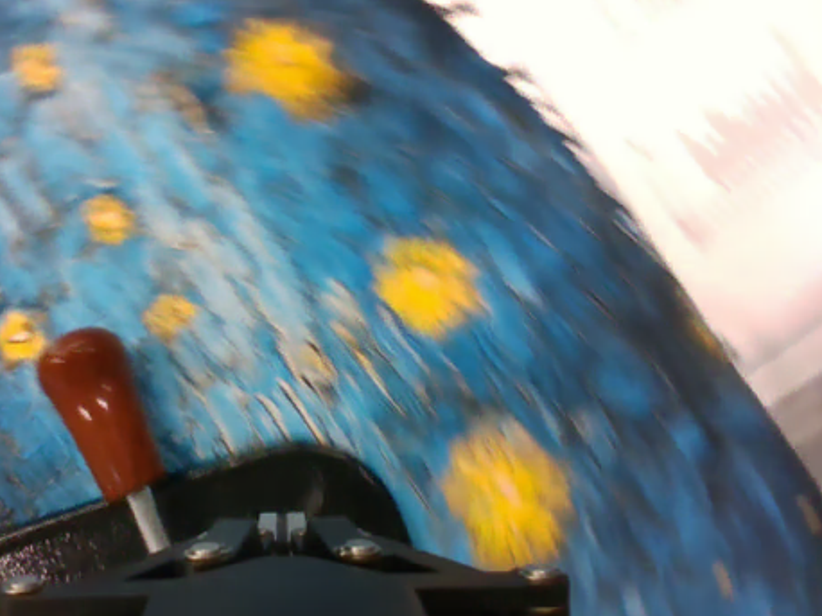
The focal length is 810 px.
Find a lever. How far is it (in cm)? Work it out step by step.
Location: (103, 415)
Edge pixels: (81, 454), (148, 428)
Span in pixels = √((148 − 81)² + (454 − 428)²) = 72 px
True span ≈ 3.0 cm
Depth = focal length × true span / span in pixels = 810 × 3.0 / 72 = 33.8 cm
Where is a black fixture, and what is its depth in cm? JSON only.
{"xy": [255, 478], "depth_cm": 37.6}
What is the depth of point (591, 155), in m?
0.38
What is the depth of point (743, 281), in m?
0.38
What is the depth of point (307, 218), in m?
0.39
